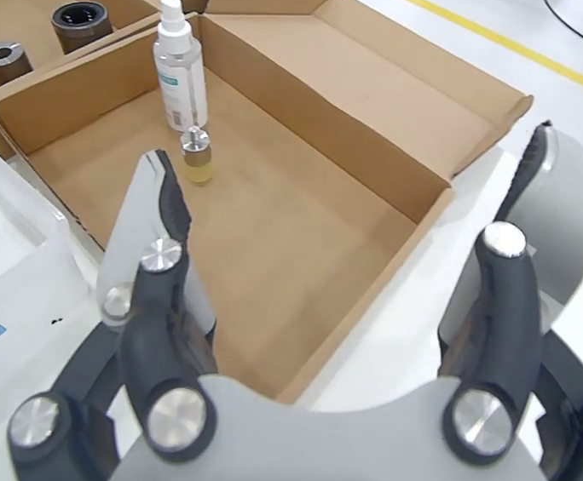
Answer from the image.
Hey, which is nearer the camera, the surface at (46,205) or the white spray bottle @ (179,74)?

surface at (46,205)

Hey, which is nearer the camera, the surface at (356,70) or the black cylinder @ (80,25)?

black cylinder @ (80,25)

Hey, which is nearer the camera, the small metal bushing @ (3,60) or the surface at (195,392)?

surface at (195,392)

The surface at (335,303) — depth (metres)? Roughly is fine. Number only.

0.34

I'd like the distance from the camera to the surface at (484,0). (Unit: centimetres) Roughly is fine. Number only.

172

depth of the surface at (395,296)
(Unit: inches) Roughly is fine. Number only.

14

